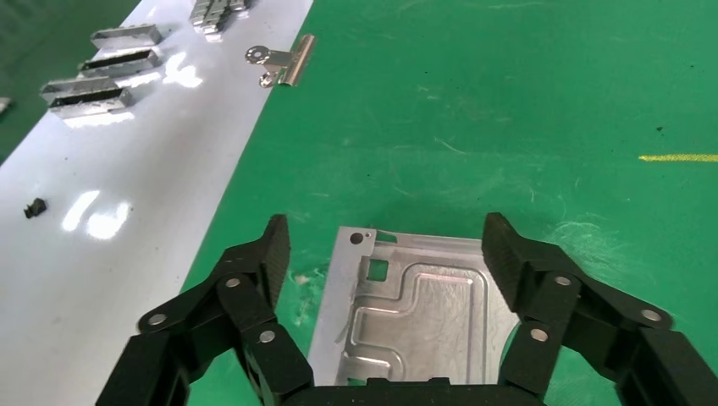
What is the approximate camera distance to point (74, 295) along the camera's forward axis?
42.0 cm

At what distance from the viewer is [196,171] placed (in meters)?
0.488

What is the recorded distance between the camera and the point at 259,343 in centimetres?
8.9

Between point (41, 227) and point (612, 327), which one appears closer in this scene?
point (612, 327)

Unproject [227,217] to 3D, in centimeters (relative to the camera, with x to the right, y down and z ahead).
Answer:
(-10.3, 0.8, 28.6)

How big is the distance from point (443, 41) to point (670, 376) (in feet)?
1.103

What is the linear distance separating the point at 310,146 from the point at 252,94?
29.3 centimetres

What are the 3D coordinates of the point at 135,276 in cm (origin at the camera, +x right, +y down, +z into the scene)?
(-25.6, 7.9, 41.9)

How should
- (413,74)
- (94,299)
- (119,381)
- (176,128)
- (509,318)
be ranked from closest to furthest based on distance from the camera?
1. (119,381)
2. (509,318)
3. (413,74)
4. (94,299)
5. (176,128)

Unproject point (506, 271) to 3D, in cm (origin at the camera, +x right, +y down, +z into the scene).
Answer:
(5.4, 2.3, 13.5)

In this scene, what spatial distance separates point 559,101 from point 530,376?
0.904ft

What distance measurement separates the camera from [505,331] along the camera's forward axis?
0.210 metres

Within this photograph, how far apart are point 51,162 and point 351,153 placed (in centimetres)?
52.6

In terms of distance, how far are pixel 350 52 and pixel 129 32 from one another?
532mm

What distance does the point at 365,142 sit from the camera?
0.302m

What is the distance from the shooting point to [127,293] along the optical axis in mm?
409

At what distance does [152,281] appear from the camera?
0.411 m

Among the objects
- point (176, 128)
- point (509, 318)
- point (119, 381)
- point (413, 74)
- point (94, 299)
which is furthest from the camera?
point (176, 128)

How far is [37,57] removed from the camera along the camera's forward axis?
2.354m

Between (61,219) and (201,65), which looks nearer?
(61,219)

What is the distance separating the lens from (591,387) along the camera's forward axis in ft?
0.629

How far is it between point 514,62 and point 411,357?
0.264m

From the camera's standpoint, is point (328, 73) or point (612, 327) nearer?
point (612, 327)
